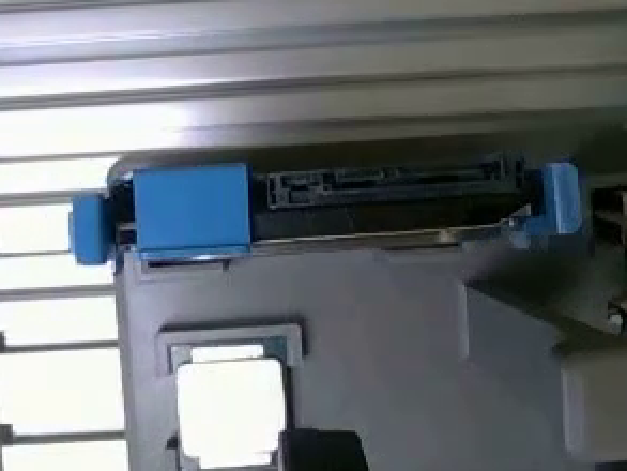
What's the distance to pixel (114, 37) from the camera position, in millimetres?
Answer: 344 millimetres.
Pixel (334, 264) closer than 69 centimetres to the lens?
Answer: Yes.
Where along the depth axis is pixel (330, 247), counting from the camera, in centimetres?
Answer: 20.7 centimetres.
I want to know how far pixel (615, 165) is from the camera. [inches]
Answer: 14.1 inches.
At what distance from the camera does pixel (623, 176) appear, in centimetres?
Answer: 31.6 centimetres.
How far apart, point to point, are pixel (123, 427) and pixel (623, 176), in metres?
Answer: 0.222 metres.
